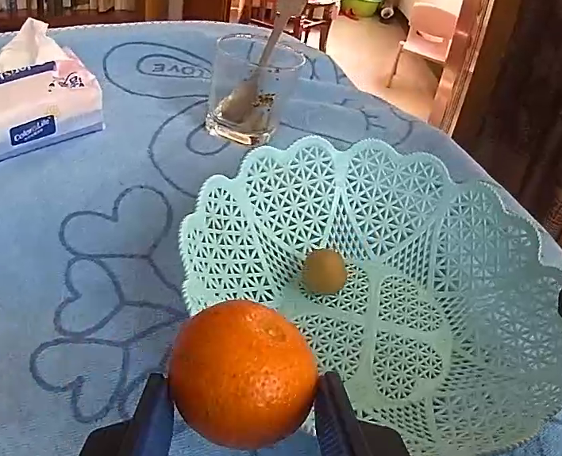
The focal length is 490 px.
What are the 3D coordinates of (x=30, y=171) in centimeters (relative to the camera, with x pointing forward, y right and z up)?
(32.0, -18.0, 4.3)

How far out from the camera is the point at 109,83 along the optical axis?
43.2 cm

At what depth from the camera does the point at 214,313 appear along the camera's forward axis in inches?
4.57

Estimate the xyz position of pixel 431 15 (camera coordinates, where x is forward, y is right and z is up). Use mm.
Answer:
(2677, 925, 1295)

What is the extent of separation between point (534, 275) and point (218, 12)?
1.305 m

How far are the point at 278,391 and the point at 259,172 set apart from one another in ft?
0.635

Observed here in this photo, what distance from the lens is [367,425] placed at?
92mm

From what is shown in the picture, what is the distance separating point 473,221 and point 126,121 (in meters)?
0.282

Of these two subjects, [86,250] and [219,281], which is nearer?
[219,281]

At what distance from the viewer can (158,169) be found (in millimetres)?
342

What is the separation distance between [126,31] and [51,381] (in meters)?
0.399

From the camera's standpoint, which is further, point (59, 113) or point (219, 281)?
point (59, 113)

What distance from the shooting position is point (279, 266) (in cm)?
28.7

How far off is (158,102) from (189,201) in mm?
147

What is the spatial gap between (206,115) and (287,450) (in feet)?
0.982

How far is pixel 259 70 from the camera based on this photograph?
0.355 m

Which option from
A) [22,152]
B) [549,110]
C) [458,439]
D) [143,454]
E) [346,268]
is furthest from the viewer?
[549,110]

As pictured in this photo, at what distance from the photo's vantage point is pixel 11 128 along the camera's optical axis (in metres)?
0.315

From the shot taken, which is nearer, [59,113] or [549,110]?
[59,113]

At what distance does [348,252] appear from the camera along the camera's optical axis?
1.020ft

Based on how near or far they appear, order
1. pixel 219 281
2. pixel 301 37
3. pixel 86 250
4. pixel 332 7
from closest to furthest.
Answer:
pixel 219 281, pixel 86 250, pixel 301 37, pixel 332 7

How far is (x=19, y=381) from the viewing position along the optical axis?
20.5 centimetres

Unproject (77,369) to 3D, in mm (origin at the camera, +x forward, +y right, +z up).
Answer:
(218, -100, -69)
